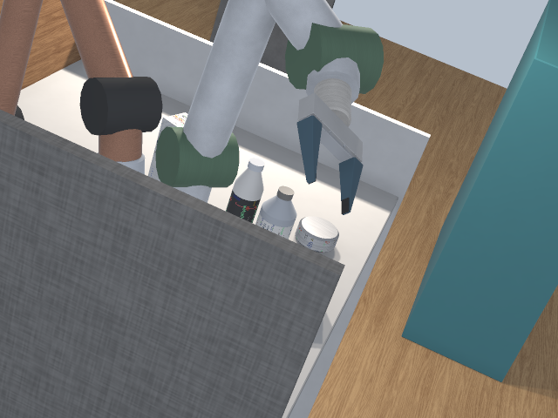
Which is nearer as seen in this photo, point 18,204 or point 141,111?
point 18,204

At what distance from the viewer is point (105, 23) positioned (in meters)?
1.206

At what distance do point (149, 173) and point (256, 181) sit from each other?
0.242 metres

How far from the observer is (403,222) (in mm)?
3789

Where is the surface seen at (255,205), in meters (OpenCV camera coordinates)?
(-0.045, -0.006, 1.659)

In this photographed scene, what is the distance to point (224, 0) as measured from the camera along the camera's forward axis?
175.92 inches

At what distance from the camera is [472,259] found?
9.417 ft

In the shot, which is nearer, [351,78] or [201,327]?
[201,327]

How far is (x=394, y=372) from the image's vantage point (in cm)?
290.5

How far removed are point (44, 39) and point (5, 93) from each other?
51.1 cm

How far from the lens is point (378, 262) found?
345.4 centimetres

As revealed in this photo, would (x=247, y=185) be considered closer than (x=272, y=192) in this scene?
Yes

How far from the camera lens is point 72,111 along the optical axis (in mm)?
1949

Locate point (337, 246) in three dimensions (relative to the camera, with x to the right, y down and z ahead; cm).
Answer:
(12.0, 7.6, 180.1)

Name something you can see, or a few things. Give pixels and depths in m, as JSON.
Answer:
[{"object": "bottle", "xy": [247, 192], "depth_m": 1.635}]

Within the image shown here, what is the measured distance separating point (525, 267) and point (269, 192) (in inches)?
49.00

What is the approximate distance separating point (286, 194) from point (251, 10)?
15.95 inches

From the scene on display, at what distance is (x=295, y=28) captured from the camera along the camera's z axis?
1303 millimetres
